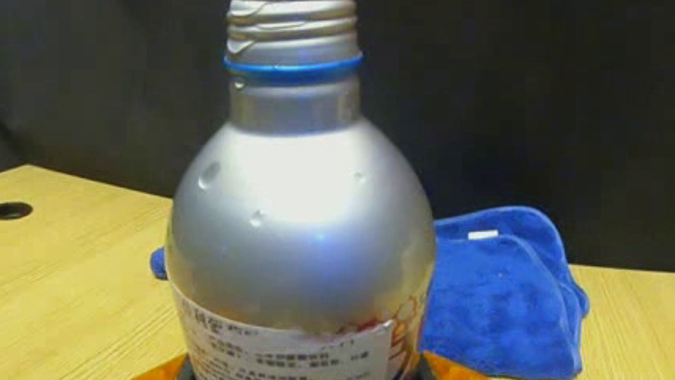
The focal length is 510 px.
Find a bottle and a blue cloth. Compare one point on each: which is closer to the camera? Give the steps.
Bottle: pixel (302, 245), depth ≈ 8.9 cm
Blue cloth: pixel (505, 311), depth ≈ 33.1 cm
Comparison: 8.9 < 33.1
Closer: bottle
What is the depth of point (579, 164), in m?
0.388
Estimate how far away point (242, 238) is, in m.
0.091
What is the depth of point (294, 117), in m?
0.095
